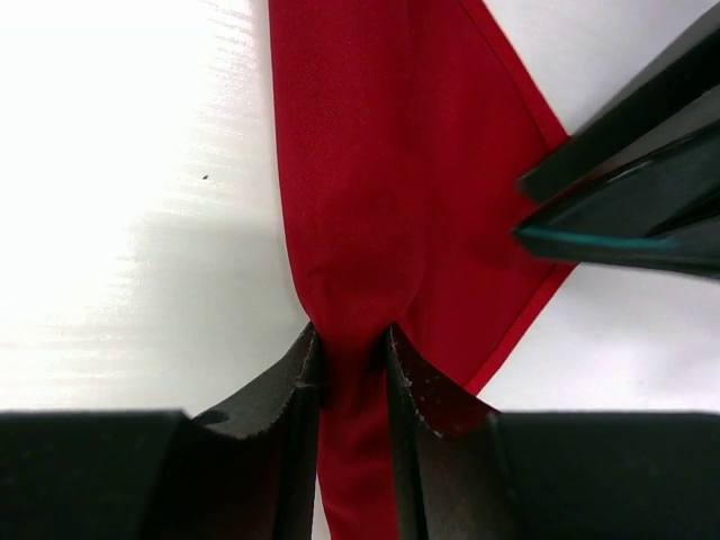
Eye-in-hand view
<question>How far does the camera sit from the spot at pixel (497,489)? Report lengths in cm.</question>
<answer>Estimated at 4.0 cm.</answer>
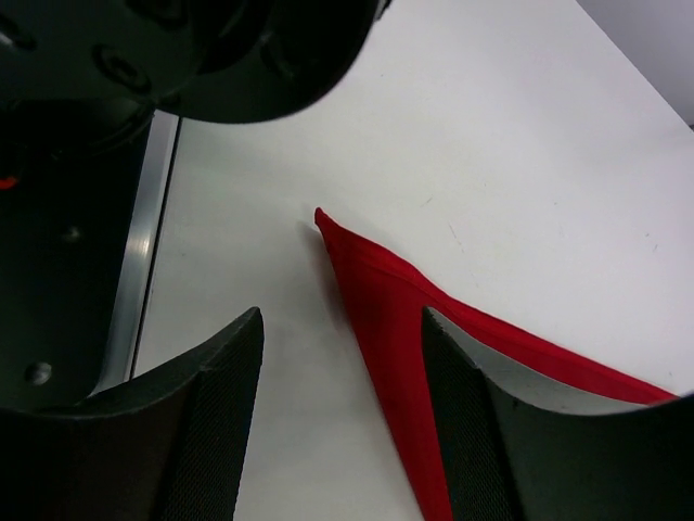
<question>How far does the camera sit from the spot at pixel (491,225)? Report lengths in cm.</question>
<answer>Estimated at 26.5 cm.</answer>
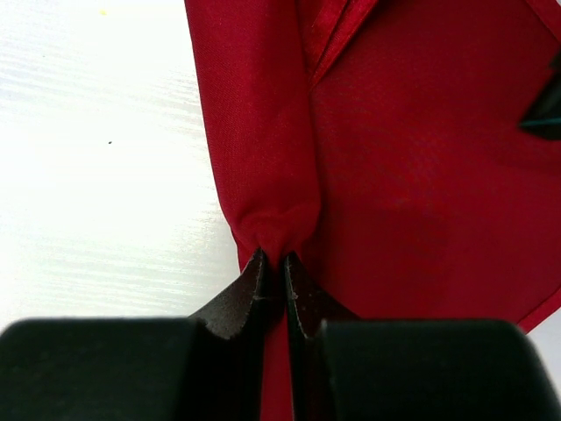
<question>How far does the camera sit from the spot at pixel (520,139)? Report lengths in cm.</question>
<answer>Estimated at 15.7 cm.</answer>
